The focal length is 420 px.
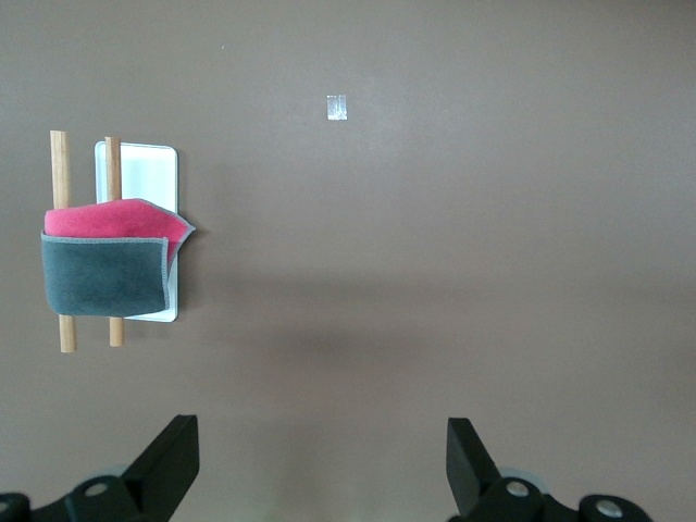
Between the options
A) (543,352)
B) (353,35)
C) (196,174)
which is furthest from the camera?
(543,352)

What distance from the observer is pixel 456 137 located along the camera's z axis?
541 millimetres

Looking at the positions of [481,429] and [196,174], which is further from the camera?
[481,429]

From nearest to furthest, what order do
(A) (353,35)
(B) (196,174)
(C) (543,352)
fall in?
(A) (353,35)
(B) (196,174)
(C) (543,352)

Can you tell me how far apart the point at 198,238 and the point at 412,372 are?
1.154 ft

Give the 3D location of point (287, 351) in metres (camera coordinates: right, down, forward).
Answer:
(-0.091, 0.122, 0.599)

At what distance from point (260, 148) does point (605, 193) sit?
1.497 ft

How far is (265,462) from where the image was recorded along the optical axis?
633 mm

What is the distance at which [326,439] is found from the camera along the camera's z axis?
2.047ft

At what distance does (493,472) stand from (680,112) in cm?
61.5

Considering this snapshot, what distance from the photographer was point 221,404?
2.020ft

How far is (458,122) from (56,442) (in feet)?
2.44

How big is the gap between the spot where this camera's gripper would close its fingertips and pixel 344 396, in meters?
0.46

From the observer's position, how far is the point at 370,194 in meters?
0.56

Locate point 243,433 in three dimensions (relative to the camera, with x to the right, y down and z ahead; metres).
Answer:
(-0.161, 0.249, 0.624)

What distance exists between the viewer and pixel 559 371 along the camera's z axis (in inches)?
23.55

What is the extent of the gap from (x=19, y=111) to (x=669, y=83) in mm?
830

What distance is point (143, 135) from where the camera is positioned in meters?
0.55

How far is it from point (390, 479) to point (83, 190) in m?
0.60

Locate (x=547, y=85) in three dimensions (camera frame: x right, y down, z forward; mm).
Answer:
(247, -227, 527)

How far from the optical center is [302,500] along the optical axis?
64.4 centimetres

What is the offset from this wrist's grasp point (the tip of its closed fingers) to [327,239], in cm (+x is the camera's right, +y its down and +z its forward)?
(-2.1, -9.7, 40.4)

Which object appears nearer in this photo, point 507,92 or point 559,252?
point 507,92

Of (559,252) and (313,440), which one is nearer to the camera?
(559,252)

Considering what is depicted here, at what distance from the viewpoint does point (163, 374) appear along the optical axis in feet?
2.00

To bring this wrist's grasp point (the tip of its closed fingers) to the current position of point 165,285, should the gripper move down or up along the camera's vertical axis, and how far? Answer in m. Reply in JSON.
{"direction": "up", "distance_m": 0.038}

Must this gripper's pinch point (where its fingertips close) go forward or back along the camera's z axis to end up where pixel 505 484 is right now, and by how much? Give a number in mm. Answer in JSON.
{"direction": "back", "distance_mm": 57}
